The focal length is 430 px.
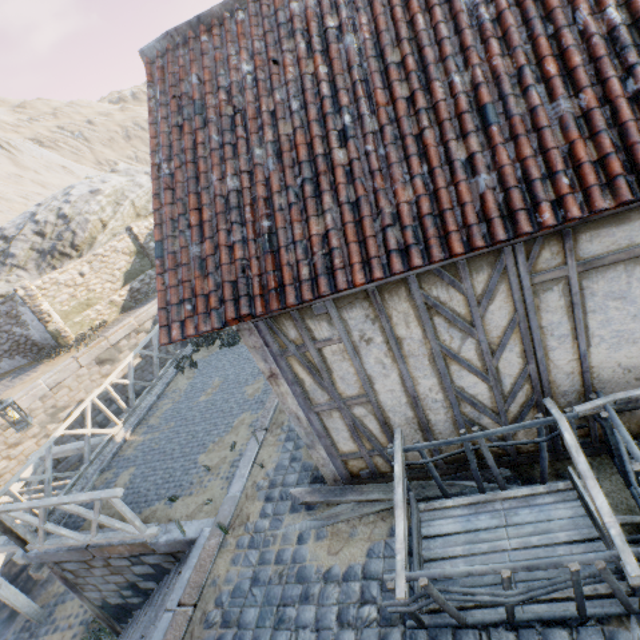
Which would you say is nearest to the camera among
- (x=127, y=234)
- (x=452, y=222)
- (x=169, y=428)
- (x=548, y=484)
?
(x=452, y=222)

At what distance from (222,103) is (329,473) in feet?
16.4

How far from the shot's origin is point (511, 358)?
4415 mm

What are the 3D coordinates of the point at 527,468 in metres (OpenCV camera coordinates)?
(2.52, 1.81, 5.02)

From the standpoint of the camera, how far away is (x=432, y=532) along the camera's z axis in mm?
4674

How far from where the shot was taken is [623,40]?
3633 millimetres

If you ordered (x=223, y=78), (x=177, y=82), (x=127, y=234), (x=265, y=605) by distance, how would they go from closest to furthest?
1. (x=265, y=605)
2. (x=223, y=78)
3. (x=177, y=82)
4. (x=127, y=234)

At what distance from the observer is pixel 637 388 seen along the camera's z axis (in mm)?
4301

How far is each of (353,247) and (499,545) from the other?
341 centimetres

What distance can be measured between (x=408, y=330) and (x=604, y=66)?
2.78 m

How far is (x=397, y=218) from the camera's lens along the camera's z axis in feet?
13.6

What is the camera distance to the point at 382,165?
14.3 feet

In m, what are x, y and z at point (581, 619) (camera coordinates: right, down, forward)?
(2.31, 2.64, 3.53)

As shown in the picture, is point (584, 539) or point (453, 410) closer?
point (584, 539)

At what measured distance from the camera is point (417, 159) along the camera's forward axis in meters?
4.18

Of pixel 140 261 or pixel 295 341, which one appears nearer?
pixel 295 341

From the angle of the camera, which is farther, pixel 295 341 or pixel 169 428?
pixel 169 428

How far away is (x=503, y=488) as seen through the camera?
4711 millimetres

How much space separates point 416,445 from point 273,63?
4746mm

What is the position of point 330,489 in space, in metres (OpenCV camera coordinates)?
(0.16, 2.41, 5.89)

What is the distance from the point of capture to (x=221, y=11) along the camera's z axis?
5879 mm

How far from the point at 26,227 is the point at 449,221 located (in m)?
31.7

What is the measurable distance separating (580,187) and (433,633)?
4.25m
